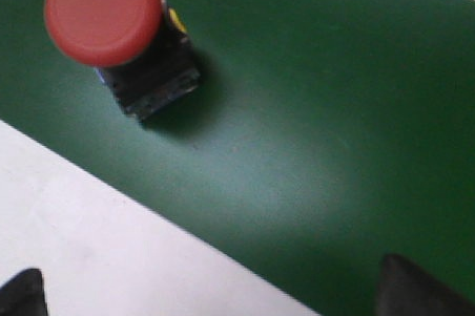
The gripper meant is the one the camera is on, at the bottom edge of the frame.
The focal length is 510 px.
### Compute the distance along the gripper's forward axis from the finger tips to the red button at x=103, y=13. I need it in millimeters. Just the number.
60

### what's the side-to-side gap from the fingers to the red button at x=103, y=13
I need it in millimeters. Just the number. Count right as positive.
-33

